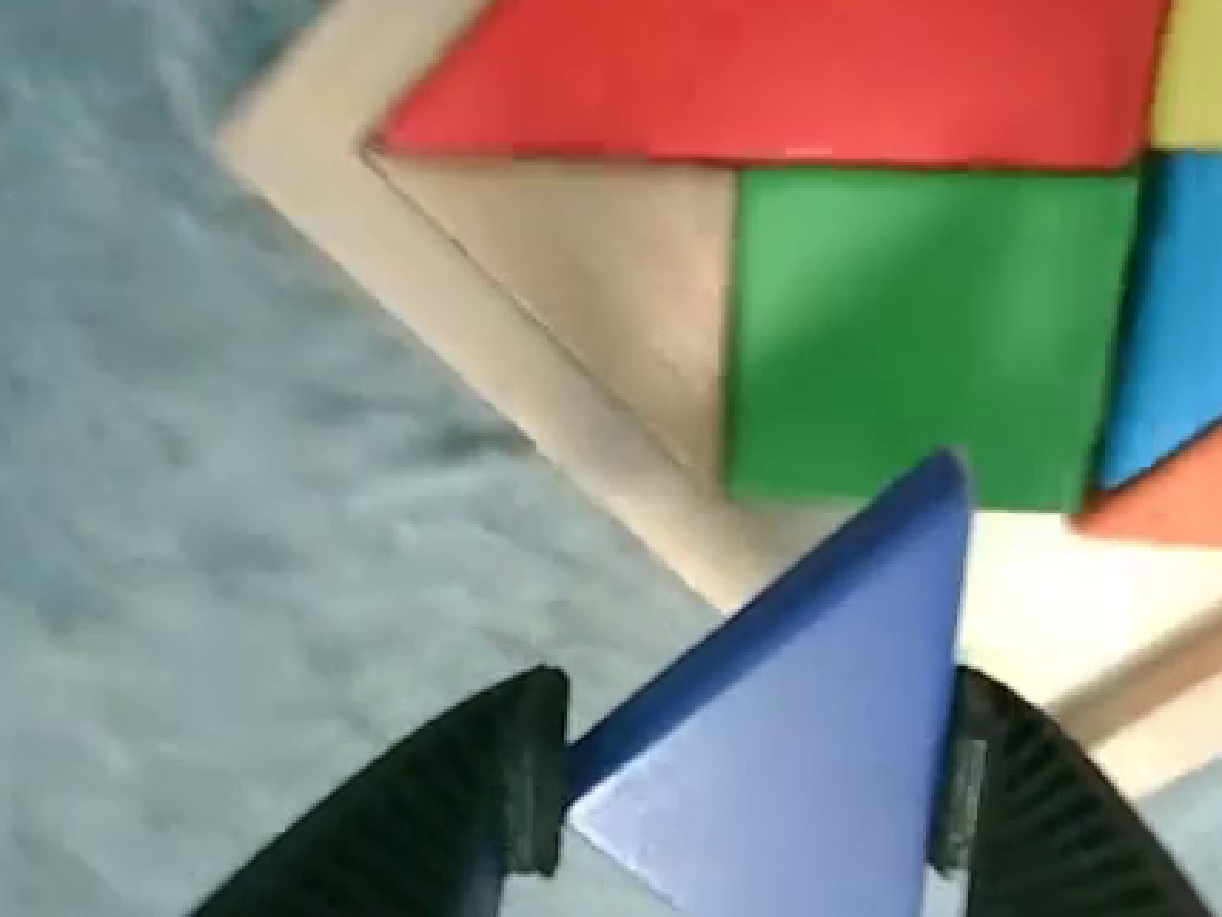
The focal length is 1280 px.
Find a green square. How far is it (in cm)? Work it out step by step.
Position in the image: (918, 311)
Opposite edges: (732, 324), (1116, 342)
Size in pixels = √((1116 - 732)² + (342 - 324)²) = 384 px
True size ≈ 3.6 cm
Distance = focal length · true size / size in pixels = 1280 · 3.6 / 384 = 12.0 cm
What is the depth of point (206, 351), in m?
0.14
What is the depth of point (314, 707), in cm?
16.4
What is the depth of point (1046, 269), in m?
0.12
